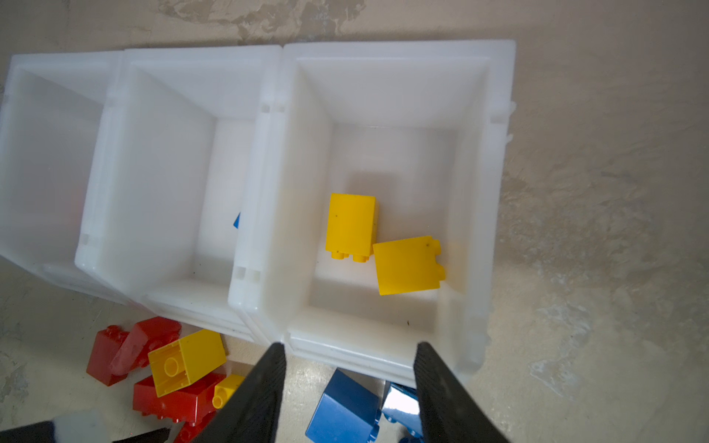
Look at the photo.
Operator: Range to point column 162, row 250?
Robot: approximately 0.206 m
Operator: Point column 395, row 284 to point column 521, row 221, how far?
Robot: approximately 0.102 m
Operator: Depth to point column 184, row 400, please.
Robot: approximately 0.197 m
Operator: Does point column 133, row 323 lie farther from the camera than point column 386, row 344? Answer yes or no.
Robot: yes
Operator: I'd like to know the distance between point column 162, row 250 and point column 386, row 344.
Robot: approximately 0.192 m
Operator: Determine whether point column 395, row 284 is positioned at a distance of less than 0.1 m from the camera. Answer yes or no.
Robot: no
